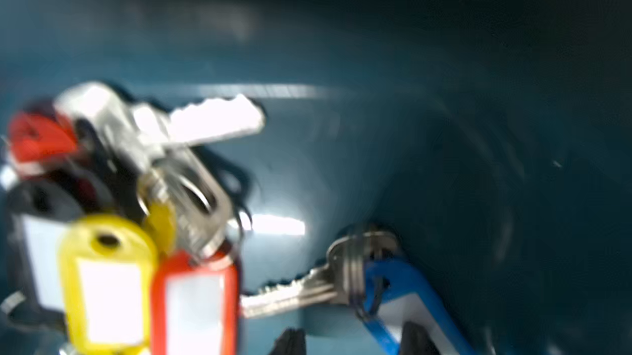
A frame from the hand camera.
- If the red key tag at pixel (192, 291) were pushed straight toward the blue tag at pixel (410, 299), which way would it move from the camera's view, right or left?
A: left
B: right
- B
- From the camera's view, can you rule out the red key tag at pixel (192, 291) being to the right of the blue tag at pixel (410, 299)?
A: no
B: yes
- B
